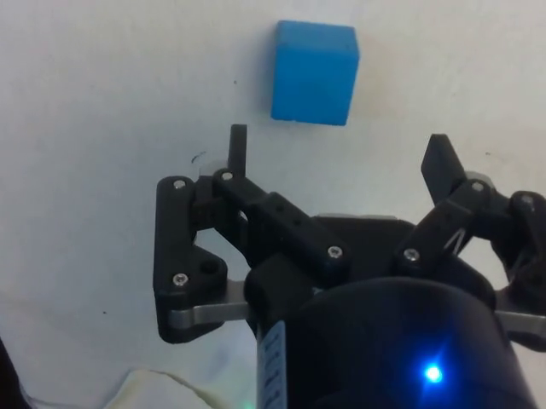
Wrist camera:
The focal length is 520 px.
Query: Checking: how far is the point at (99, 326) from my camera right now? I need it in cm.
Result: 53.7 cm.
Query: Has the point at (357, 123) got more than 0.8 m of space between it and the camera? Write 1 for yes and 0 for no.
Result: 0
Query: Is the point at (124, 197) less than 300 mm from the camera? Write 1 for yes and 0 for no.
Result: 0
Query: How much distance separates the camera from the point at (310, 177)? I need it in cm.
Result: 42.0 cm.
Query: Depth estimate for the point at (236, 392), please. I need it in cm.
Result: 58.7 cm.
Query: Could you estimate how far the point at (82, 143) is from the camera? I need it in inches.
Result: 16.2 in.
